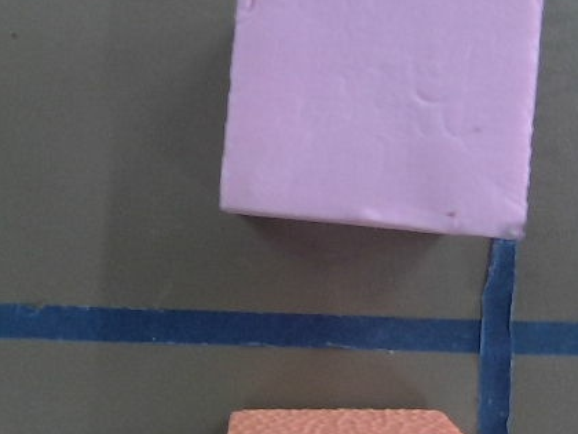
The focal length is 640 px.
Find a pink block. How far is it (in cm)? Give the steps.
Pixel: (387, 46)
Endpoints: (233, 63), (534, 90)
Span in the image = sqrt((534 - 233)^2 + (90 - 63)^2) = 302 px
Physical span: about 6.1 cm
Distance = focal length * physical span / span in the image = 640 * 6.1 / 302 = 12.9 cm
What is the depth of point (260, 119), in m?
0.127
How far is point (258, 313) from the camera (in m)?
0.183
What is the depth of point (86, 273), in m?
0.180
